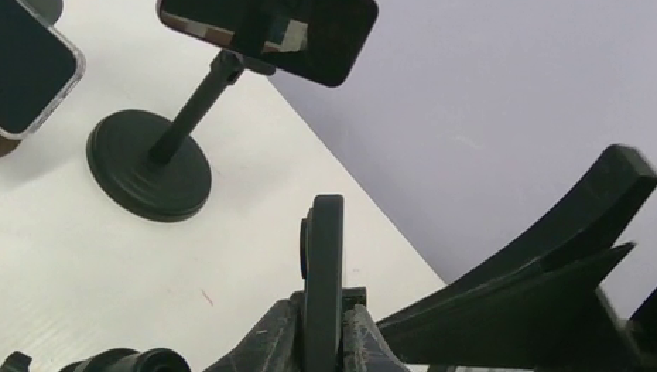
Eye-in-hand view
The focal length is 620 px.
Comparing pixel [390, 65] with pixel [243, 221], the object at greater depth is pixel [390, 65].
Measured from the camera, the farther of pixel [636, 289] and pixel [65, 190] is pixel [636, 289].
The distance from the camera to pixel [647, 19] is 24.1 inches.
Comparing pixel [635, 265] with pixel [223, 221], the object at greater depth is pixel [635, 265].
